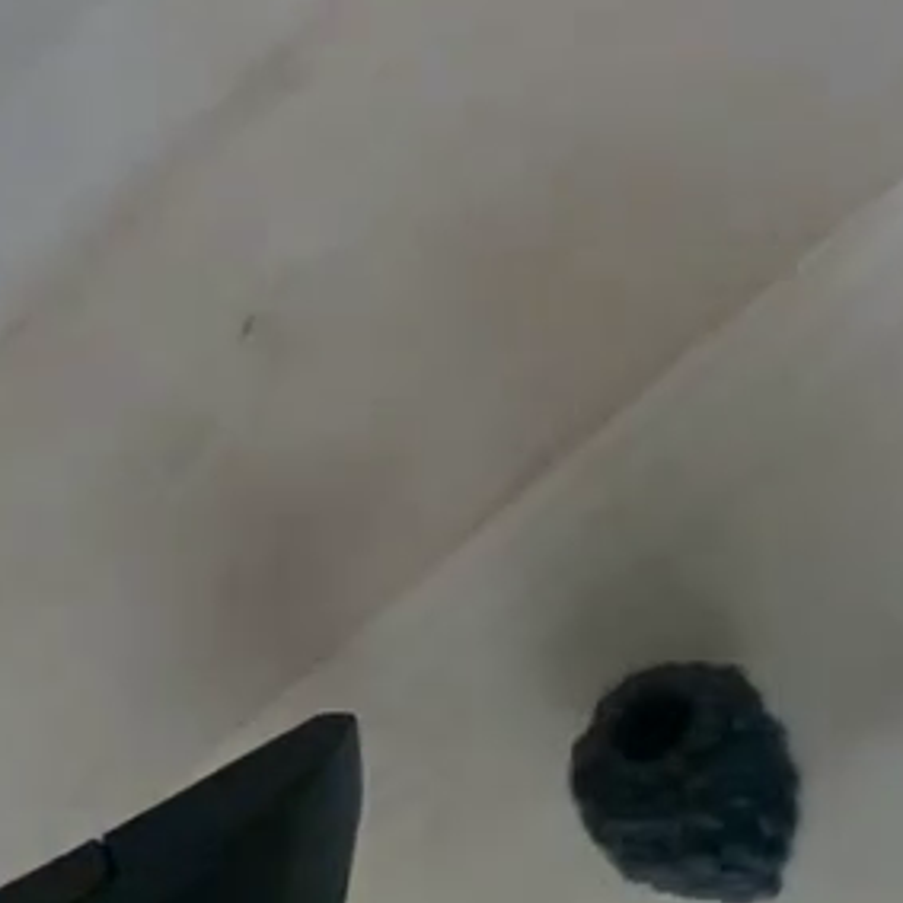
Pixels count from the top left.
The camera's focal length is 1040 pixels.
breadth of the tiny dark berry - 2.3 centimetres
